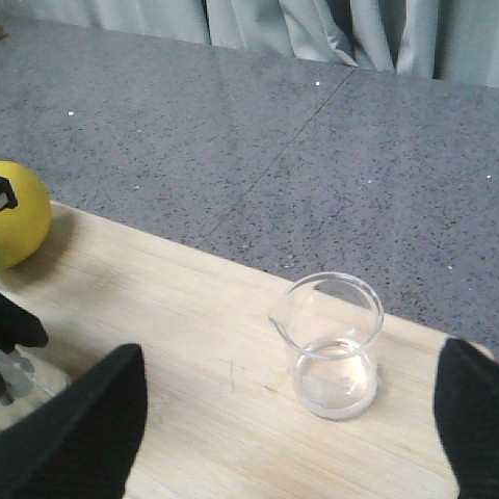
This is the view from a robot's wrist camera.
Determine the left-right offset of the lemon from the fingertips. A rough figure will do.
Left: 18 centimetres.
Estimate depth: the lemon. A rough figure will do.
33 centimetres.
